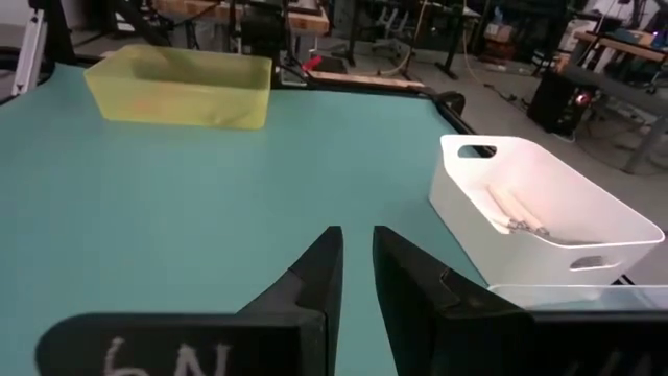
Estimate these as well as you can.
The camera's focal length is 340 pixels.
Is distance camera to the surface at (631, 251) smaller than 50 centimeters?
Yes
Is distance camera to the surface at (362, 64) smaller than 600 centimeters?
Yes
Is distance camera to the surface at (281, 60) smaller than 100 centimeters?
Yes
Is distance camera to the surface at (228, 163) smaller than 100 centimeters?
Yes
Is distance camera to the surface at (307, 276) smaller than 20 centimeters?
Yes
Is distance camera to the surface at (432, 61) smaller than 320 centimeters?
No
